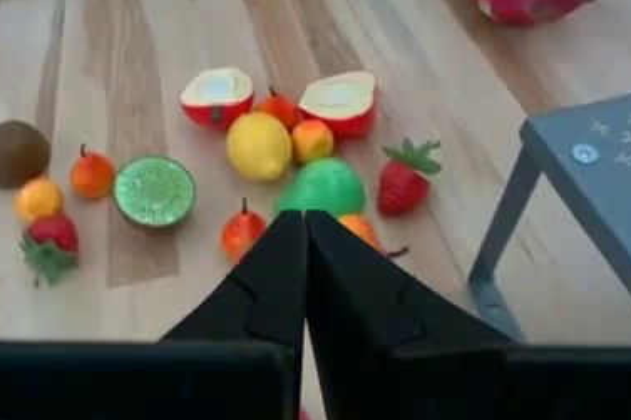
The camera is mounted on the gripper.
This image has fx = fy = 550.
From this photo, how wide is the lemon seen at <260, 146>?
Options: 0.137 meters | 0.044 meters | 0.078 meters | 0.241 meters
0.044 meters
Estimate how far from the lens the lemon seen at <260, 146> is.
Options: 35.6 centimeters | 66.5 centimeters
35.6 centimeters
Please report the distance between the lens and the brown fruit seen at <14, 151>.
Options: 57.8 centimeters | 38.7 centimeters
38.7 centimeters
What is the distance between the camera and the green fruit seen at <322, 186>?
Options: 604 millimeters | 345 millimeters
345 millimeters
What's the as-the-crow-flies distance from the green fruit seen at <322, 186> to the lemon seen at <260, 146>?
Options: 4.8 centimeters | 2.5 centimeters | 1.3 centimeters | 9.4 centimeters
4.8 centimeters
